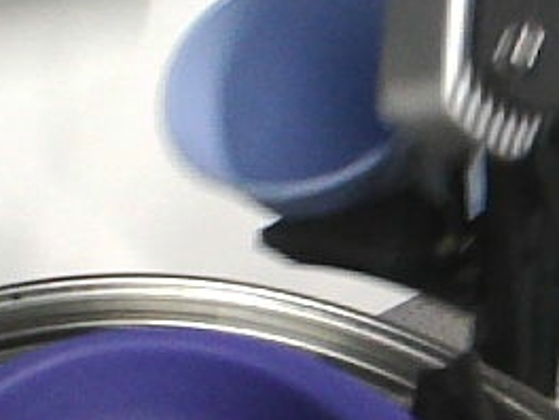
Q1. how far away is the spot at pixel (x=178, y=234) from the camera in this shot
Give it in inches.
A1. 22.8 inches

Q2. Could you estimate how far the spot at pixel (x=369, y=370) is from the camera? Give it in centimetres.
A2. 18.2 centimetres

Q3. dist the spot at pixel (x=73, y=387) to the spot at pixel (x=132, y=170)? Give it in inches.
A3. 17.6 inches

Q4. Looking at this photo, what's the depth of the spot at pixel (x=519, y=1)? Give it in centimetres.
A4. 21.7 centimetres

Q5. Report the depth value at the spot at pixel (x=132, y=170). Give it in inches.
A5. 21.2 inches

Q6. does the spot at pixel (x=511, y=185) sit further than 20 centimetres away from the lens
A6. yes

